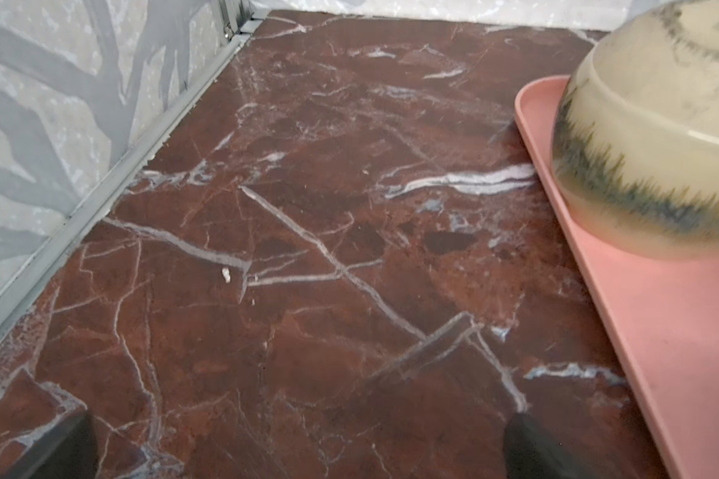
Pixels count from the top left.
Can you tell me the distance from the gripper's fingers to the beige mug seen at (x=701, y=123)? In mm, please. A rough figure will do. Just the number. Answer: 177
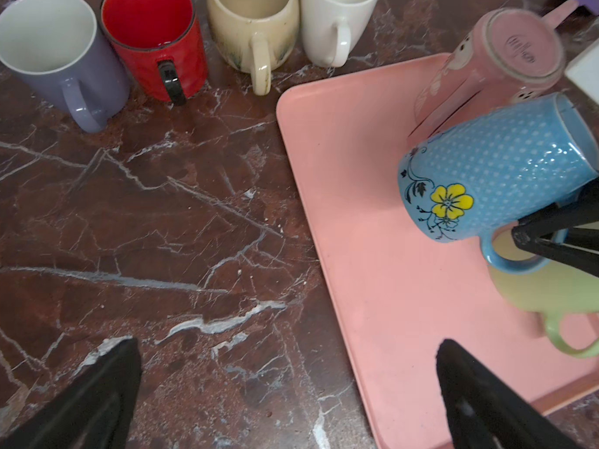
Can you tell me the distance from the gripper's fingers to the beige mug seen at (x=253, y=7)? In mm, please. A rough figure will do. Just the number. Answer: 360
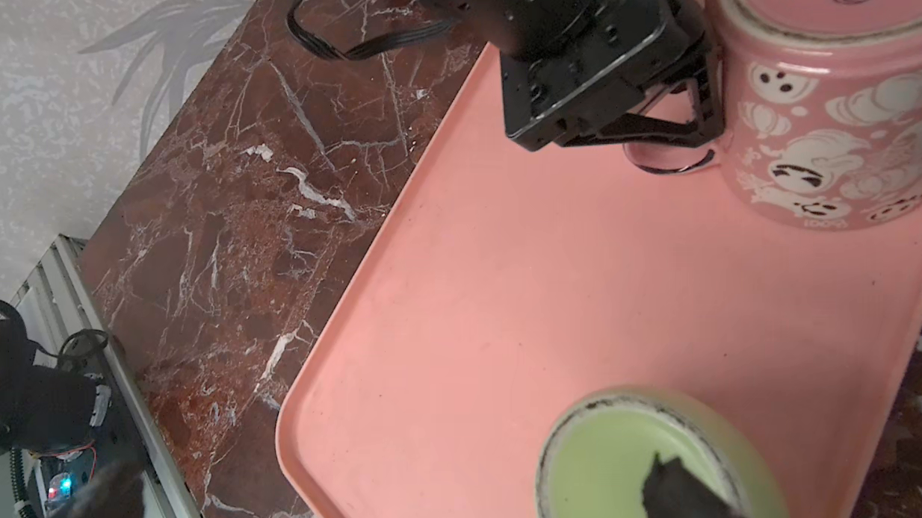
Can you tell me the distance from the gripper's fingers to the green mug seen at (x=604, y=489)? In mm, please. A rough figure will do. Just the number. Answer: 94
